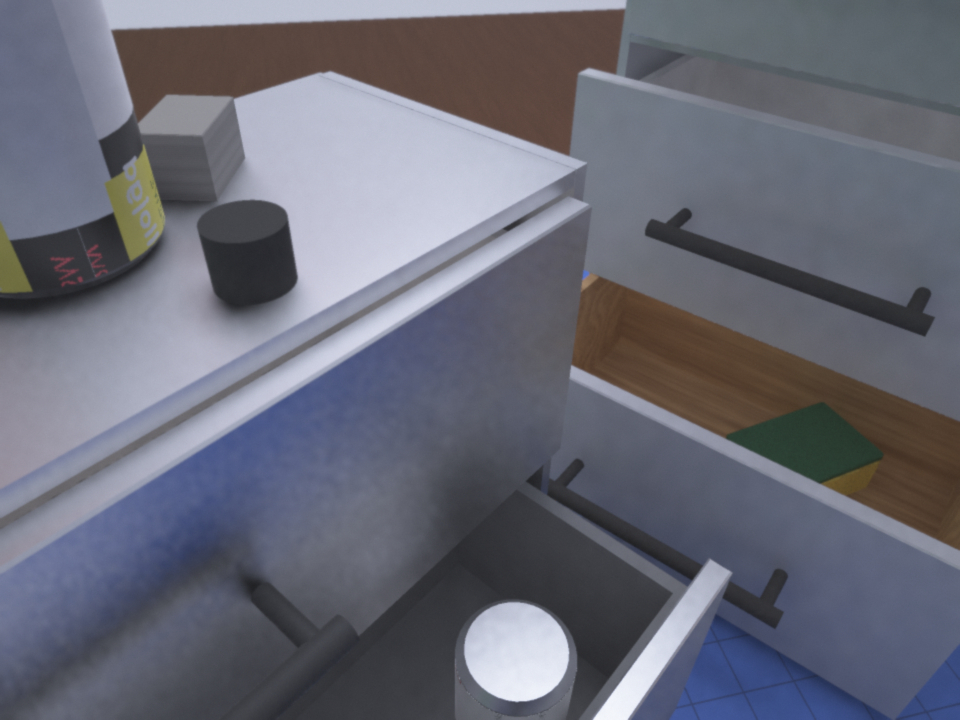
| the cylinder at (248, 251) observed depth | 20 centimetres |
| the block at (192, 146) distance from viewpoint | 25 centimetres |
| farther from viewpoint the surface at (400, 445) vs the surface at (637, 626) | the surface at (637, 626) |
